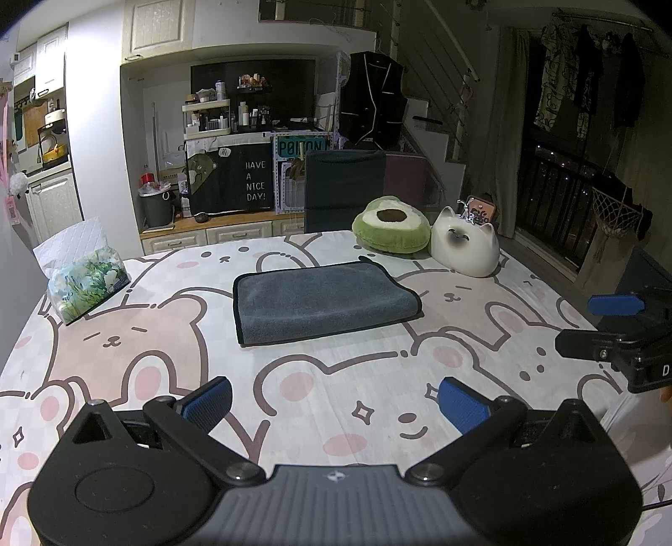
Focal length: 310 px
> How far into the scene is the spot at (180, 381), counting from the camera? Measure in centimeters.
38.6 centimeters
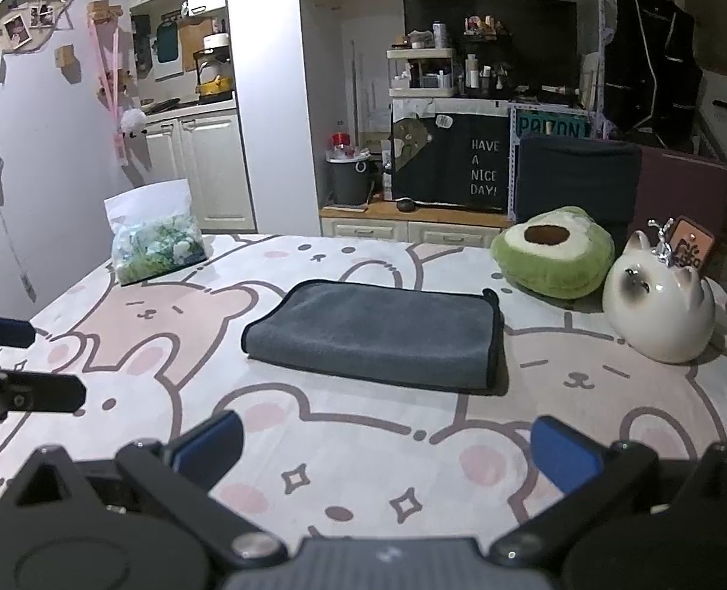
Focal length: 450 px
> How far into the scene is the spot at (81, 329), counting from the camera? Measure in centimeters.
63.3 centimeters
